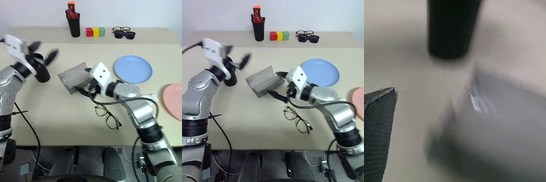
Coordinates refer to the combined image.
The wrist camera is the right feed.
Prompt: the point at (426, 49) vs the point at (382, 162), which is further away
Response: the point at (426, 49)

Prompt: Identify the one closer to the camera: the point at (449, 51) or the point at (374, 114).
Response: the point at (374, 114)

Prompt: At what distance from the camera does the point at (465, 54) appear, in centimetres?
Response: roughly 32.5 centimeters

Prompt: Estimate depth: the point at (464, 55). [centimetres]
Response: roughly 32.5 centimeters

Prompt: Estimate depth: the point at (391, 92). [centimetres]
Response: roughly 9.7 centimeters

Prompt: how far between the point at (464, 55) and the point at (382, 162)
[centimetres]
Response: roughly 25.4 centimeters

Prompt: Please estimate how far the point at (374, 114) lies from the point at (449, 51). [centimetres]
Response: roughly 24.0 centimeters

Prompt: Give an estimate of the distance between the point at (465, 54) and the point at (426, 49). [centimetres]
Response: roughly 5.8 centimeters

